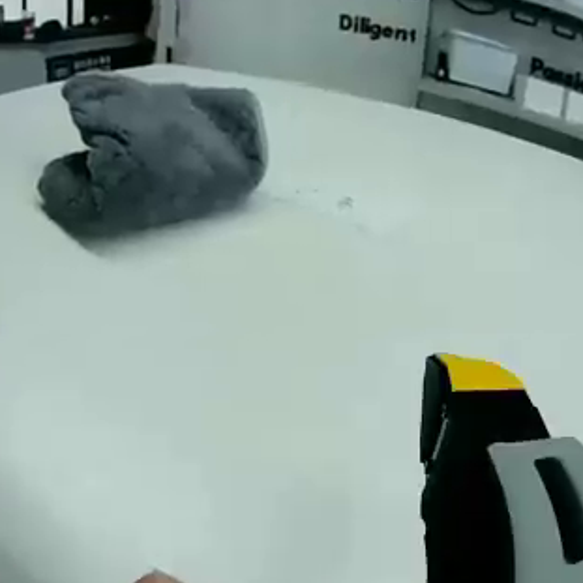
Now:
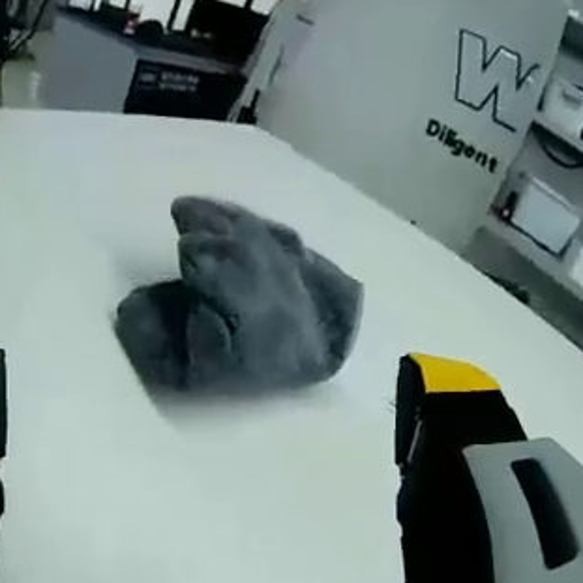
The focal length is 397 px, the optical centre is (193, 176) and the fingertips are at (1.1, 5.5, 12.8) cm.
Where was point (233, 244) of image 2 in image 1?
[112, 87]
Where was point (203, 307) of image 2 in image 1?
[95, 138]
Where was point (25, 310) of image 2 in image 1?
out of view
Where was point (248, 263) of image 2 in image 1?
[129, 93]
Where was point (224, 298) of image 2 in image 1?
[110, 123]
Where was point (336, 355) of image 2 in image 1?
[252, 158]
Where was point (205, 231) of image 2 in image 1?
[87, 87]
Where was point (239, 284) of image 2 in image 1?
[122, 109]
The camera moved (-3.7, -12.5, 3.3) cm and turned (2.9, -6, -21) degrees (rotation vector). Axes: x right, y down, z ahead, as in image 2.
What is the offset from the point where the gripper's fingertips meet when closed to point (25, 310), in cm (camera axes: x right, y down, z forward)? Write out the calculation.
In image 1: out of view, so can't triangulate
Depth: about 28.9 cm
Right of the camera: about -13.7 cm
Down from the camera: about 10.9 cm
Offset = (right, down, depth) - fingertips = (-13.7, 10.9, 28.9) - (1.1, 5.5, 12.8) = (-14.8, 5.4, 16.1) cm
Would closing now pinch that exact spot? no
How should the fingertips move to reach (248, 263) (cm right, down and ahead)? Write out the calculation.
In image 1: (129, 93)
Lens distortion: small
With the camera's turn undone = (129, 93) rotated by (-2.9, 6, 21) degrees = (200, 104)
Disparity in y = 104 - 263 = -159 px
Pixels from centre = 104 - 176 = -72 px
Depth = (focal length * move down - pixels from centre * move ahead) / disparity = (397 * (-12.5) - (-72) * 3.3) / (-159) = (-4962.5 - (-237.6)) / (-159) = -4724.9 / (-159) = 29.7 cm
Right of the camera = (x - centre x) * depth / focal length = (248 - 193) * 29.7 / 397 = 4.1 cm
Down from the camera = (y - centre y) * depth / focal length = (263 - 176) * 29.7 / 397 = 6.5 cm
Offset = (right, down, depth) - fingertips = (4.1, 6.5, 29.7) - (1.1, 5.5, 12.8) = (3.0, 1.0, 16.9) cm
Would closing now pinch that exact spot? no
